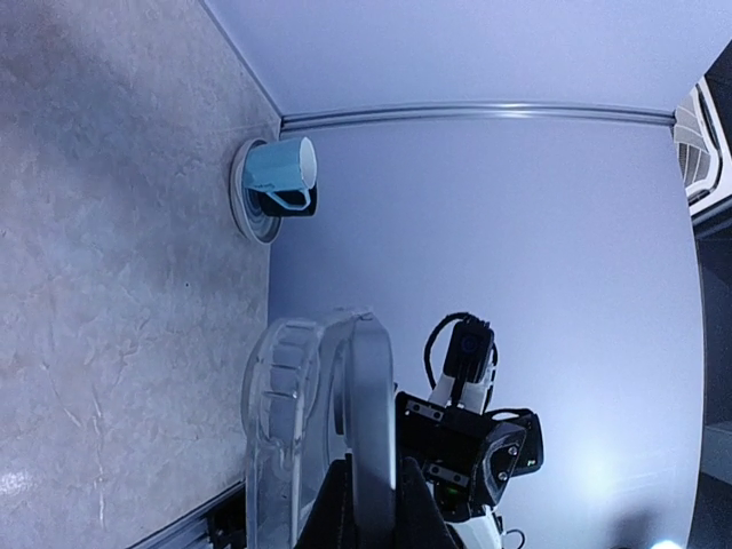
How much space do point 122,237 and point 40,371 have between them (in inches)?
6.46

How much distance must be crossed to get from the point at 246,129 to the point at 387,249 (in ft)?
1.178

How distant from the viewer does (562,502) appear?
26.25 inches

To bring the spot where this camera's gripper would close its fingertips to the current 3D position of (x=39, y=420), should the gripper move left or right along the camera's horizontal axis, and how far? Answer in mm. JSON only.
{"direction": "left", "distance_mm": 268}

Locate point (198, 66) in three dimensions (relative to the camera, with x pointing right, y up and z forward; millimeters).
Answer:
(-238, 293, 483)

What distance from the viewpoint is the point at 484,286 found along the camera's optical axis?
769mm

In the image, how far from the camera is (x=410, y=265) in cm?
80.0

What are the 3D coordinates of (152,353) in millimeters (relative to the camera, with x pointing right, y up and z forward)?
(-241, -88, 405)

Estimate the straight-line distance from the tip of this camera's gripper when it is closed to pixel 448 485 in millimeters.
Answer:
230

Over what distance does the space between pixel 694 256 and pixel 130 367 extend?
1.040 meters

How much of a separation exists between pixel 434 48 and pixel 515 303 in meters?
0.504

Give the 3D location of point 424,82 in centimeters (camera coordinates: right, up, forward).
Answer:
(11.6, 38.8, 74.8)

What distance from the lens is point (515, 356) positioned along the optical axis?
2.417ft

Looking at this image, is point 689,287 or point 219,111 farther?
point 689,287

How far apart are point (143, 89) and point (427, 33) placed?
0.467 metres

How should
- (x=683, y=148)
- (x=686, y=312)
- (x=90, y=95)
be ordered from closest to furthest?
(x=90, y=95) < (x=686, y=312) < (x=683, y=148)

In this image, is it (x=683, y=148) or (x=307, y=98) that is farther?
(x=683, y=148)

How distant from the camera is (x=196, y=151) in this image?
498mm

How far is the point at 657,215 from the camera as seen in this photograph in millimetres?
725

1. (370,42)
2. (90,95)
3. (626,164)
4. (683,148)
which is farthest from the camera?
(683,148)

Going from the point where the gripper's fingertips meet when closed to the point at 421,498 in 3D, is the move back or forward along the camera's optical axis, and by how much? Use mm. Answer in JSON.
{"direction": "back", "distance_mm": 22}

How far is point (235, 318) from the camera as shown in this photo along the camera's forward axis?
609 mm

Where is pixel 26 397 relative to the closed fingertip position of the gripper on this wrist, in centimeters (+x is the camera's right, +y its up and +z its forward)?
(-26.9, -4.5, 13.4)

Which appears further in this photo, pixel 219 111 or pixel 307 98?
pixel 307 98

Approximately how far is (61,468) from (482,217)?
0.787 meters

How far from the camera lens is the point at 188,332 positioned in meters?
0.478

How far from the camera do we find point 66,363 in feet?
0.912
